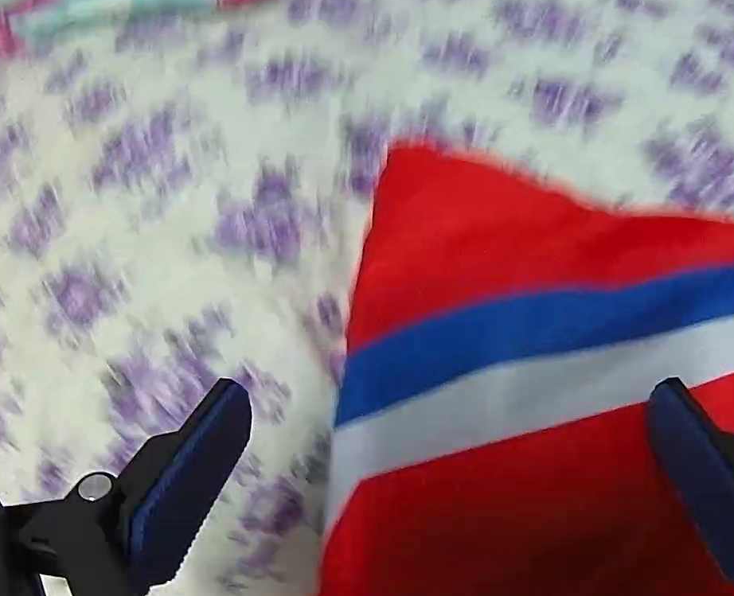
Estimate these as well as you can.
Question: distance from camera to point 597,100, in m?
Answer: 0.241 m

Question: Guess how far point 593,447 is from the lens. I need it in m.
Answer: 0.104 m

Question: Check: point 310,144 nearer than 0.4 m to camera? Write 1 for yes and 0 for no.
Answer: 1

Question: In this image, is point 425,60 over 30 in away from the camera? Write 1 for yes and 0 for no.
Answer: 0

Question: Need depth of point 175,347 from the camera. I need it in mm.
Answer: 185 mm

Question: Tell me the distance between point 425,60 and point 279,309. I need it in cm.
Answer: 18.1 cm

